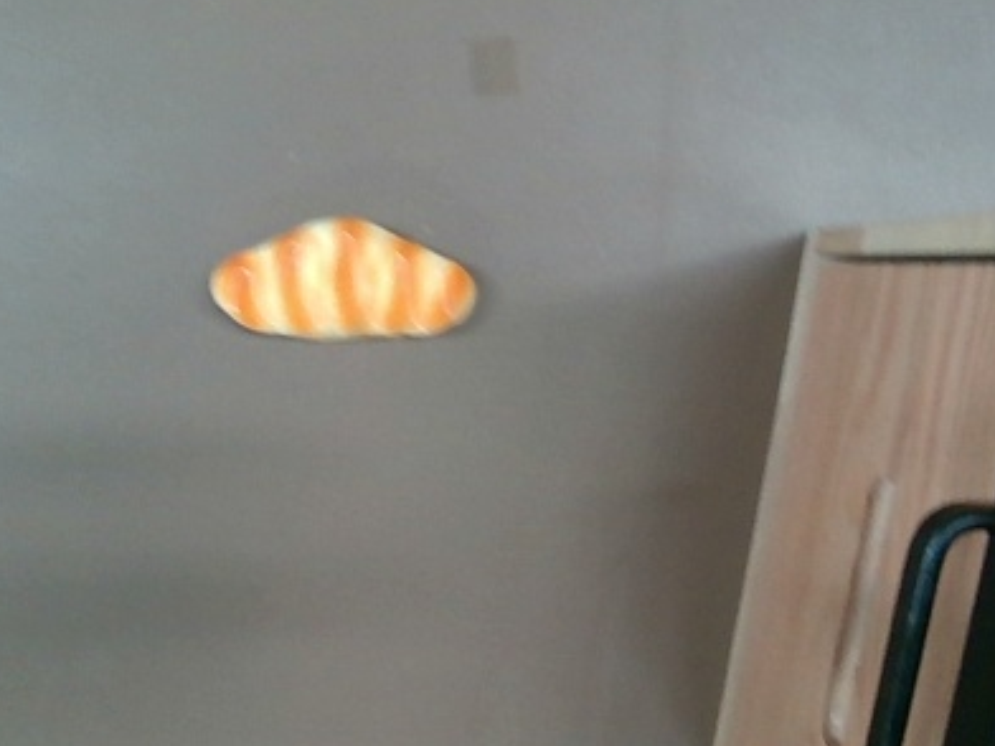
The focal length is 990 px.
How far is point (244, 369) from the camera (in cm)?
54.4
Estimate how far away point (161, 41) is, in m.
0.517
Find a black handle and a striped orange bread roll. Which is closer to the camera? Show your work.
Black handle: at (993, 660), depth ≈ 30.9 cm
Striped orange bread roll: at (343, 280), depth ≈ 50.4 cm
Depths: 30.9 < 50.4
Answer: black handle
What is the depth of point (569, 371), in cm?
55.3
